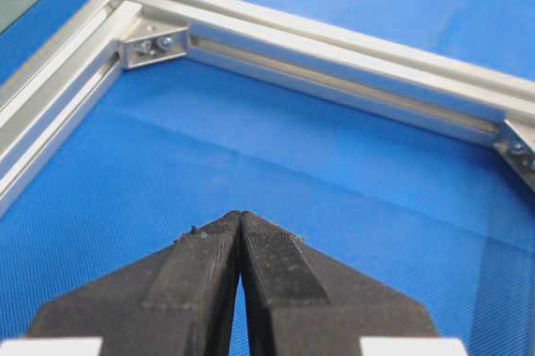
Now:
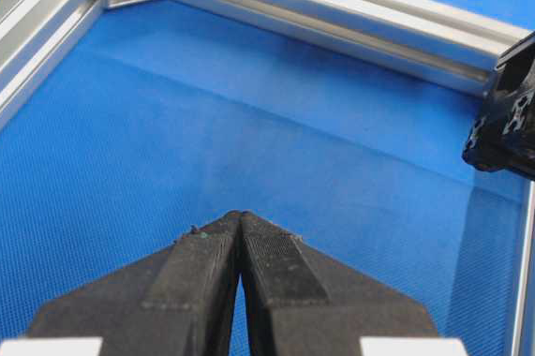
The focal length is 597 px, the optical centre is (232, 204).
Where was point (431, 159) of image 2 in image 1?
[445, 211]
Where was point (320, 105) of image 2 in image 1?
[334, 159]
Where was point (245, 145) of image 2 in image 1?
[261, 199]
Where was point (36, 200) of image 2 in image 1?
[58, 255]
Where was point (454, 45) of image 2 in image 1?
[464, 99]
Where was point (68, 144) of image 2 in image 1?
[90, 201]
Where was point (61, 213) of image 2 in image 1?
[82, 268]
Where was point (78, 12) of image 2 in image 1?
[99, 73]
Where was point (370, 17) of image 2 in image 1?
[381, 74]
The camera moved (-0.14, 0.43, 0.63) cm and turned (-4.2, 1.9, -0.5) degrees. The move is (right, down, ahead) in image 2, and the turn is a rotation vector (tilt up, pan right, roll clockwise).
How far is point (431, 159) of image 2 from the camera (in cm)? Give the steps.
Match in image 1: (445, 211)
Lens distortion: small
With the camera's turn undone = (445, 211) rotated by (4.2, -1.9, 0.5) degrees = (423, 169)
Disparity in y = 169 − 159 = 10 px
Pixels from centre = 169 − 204 = -35 px
Depth = (focal length × move down − pixels from centre × move ahead) ÷ disparity = (597 × 0.43 − (-35) × 0.63) ÷ 10 = (256.71 − (-22.05)) ÷ 10 = 278.76 ÷ 10 = 27.9 cm
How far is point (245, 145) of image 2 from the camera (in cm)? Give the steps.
Match in image 1: (261, 199)
Lens distortion: small
With the camera's turn undone = (261, 199) rotated by (4.2, -1.9, 0.5) degrees = (241, 155)
Disparity in y = 155 − 145 = 10 px
Pixels from centre = 155 − 204 = -49 px
Depth = (focal length × move down − pixels from centre × move ahead) ÷ disparity = (597 × 0.43 − (-49) × 0.63) ÷ 10 = (256.71 − (-30.87)) ÷ 10 = 287.58 ÷ 10 = 28.8 cm
